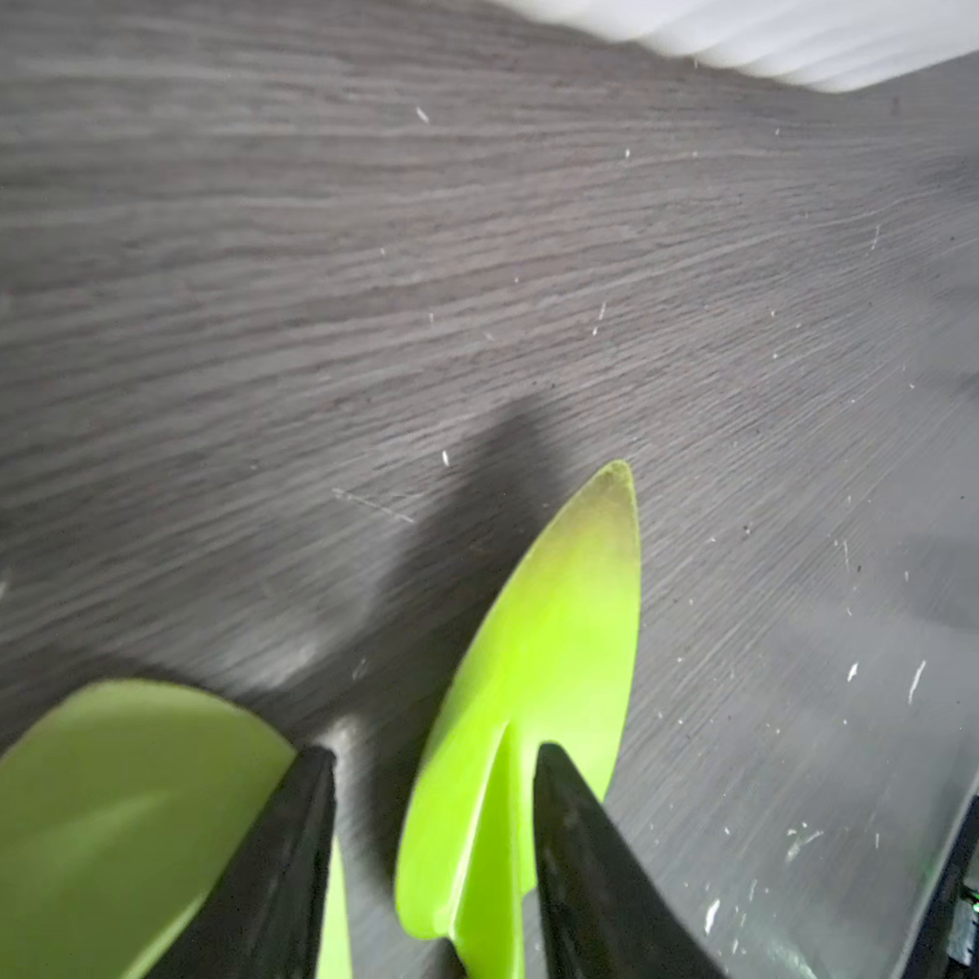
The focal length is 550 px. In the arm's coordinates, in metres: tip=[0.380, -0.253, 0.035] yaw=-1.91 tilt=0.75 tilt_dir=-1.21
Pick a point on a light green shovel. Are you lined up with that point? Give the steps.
Light green shovel: at (540, 684)
Spot straight below the gripper: (376, 743)
Error right in the image: about 0.028 m
Error up in the image: about 0.010 m
Image right, in the arm's axes = (cos(yaw), sin(yaw)) = (cos(-1.91), sin(-1.91)) = (-0.333, -0.943)
Image up, in the arm's axes = (-sin(yaw), cos(yaw)) = (0.943, -0.333)
Move = error right * image right + error up * image up = 0.028 * (-0.333, -0.943) + 0.010 * (0.943, -0.333) = (0.000, -0.030) m
New position = tip + move = (0.380, -0.253) + (0.000, -0.030) = (0.380, -0.283) m
Distance to move = sqrt(0.000^2 + (-0.030)^2) = 0.030 m
Lined up (within 0.02 m)? 0.030 >= 0.02, so no
